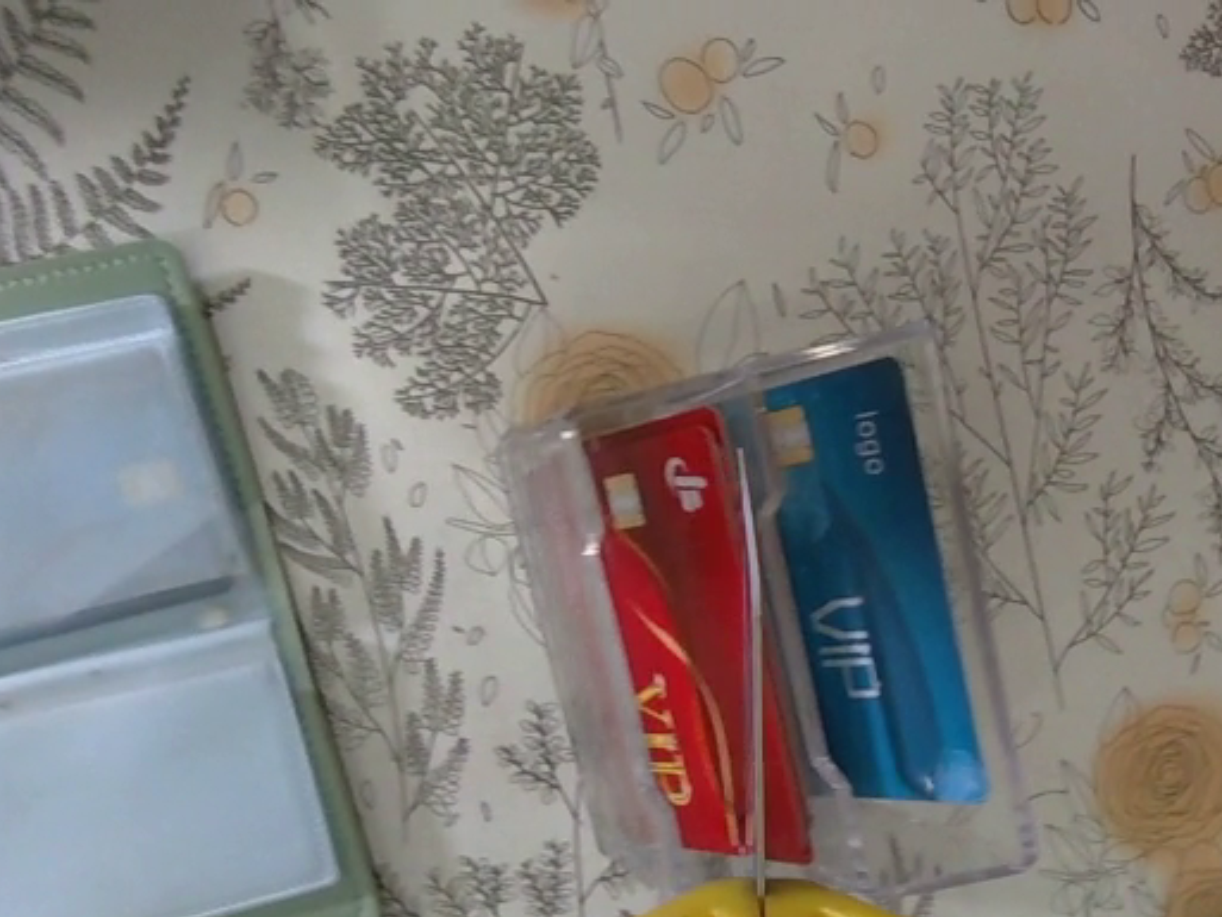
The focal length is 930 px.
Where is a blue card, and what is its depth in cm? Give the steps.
Location: (856, 518)
Edges: (825, 376), (913, 798)
Size in the image = √((913 − 825)² + (798 − 376)²) = 431 px
True size ≈ 8.3 cm
Distance from the camera = focal length × true size ÷ size in the image = 930 × 8.3 ÷ 431 = 17.9 cm
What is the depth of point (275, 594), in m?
0.206
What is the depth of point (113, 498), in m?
0.192
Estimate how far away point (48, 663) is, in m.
0.196
